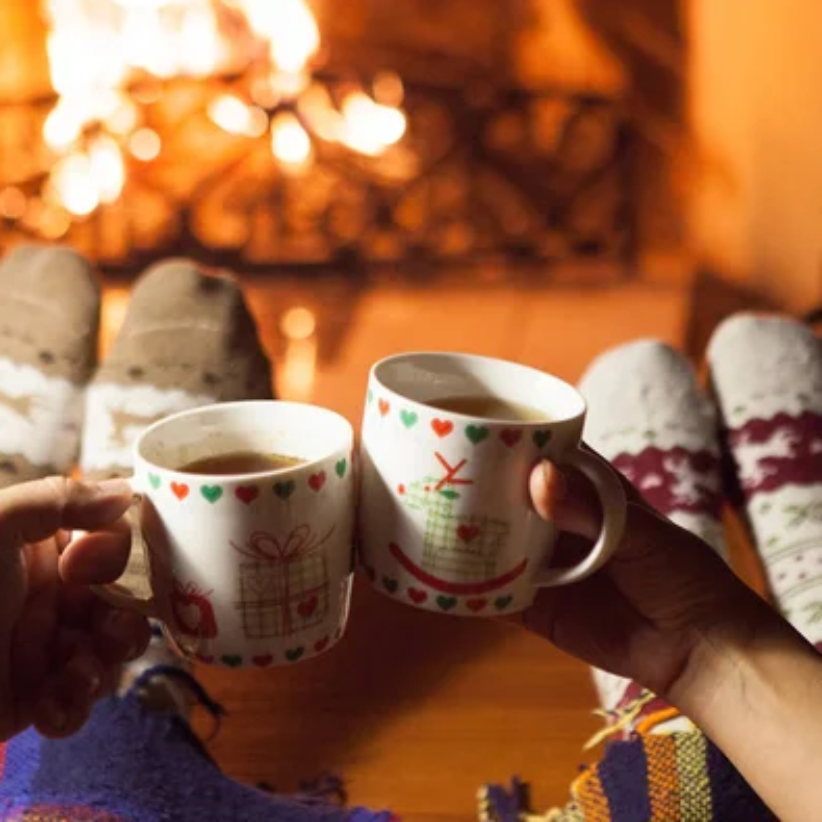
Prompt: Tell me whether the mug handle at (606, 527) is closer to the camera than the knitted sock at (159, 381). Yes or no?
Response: yes

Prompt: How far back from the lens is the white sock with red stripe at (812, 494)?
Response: approximately 990 millimeters

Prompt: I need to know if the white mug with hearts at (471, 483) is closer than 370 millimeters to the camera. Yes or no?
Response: no

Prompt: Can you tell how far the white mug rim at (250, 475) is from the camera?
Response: approximately 631 millimeters

